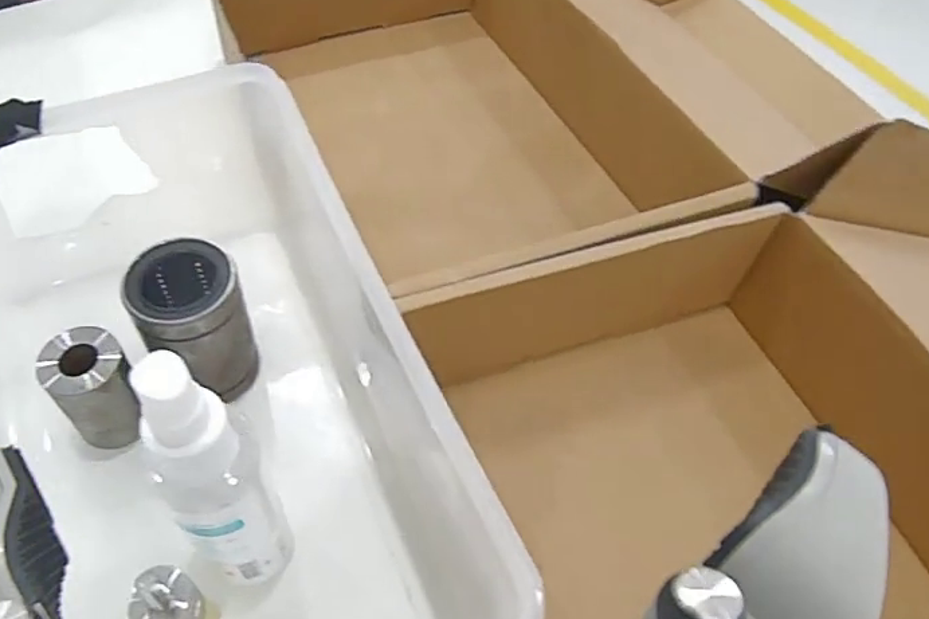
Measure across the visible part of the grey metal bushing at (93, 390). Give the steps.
Actual span ~ 3.7 cm
Endpoints: (63, 414), (129, 363)
Apparent span = sqrt((129 - 63)**2 + (414 - 363)**2) = 83 px
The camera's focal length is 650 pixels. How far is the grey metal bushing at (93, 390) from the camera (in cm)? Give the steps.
Depth = focal length * actual span / apparent span = 650 * 3.7 / 83 = 29.0 cm
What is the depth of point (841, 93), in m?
0.493
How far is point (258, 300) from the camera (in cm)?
37.2
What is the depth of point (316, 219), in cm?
29.4
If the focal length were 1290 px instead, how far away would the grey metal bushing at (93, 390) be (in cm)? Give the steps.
Depth = focal length * actual span / apparent span = 1290 * 3.7 / 83 = 57.5 cm
